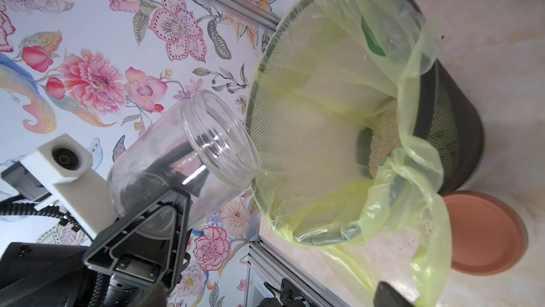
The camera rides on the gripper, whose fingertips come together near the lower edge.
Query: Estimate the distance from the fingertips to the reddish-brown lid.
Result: 0.248 meters.
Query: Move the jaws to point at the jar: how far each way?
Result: 0.048 meters left; 0.042 meters up.
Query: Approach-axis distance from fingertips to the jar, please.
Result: 0.064 meters.
